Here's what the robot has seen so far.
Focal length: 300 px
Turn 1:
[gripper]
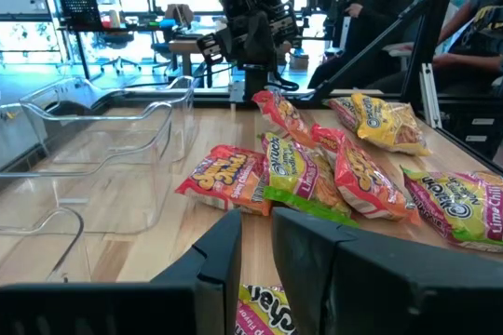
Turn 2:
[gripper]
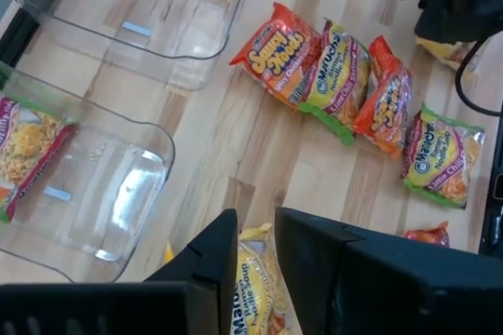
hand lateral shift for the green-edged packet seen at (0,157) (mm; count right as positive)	-262
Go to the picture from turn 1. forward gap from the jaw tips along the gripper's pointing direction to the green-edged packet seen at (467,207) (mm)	203
